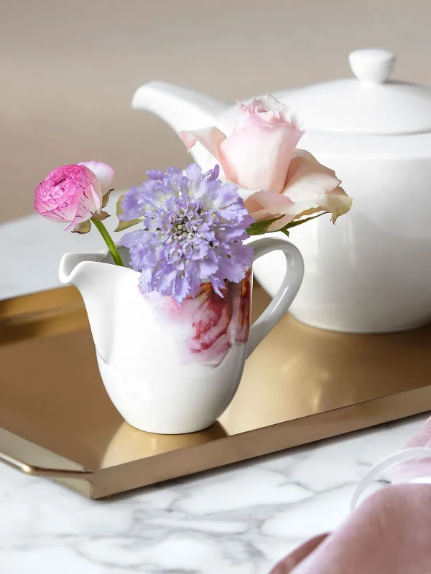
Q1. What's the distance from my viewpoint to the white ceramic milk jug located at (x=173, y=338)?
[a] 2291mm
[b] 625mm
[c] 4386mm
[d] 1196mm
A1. b

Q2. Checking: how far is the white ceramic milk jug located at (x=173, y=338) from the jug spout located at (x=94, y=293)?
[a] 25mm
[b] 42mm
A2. b

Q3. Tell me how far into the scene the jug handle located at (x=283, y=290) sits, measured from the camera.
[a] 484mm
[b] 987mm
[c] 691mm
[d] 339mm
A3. c

